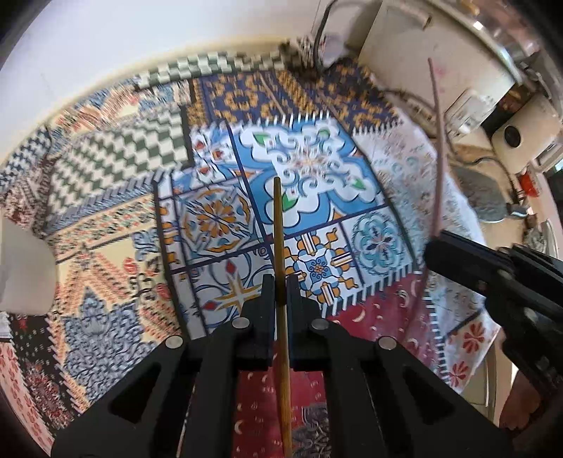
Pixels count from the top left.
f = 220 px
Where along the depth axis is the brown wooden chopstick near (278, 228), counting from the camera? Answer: It's 5.4 inches away.
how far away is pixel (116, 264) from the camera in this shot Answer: 5.7 inches from the camera.
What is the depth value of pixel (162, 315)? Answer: That's 5.5 inches.
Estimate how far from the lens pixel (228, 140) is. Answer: Pixel (228, 140) sits about 7.9 inches away.
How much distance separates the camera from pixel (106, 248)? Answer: Estimated at 5.8 inches.
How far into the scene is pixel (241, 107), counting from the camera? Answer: The depth is 8.9 inches.
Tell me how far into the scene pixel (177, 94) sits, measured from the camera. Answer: 8.8 inches from the camera.
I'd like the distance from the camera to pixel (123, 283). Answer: It's roughly 5.5 inches from the lens.
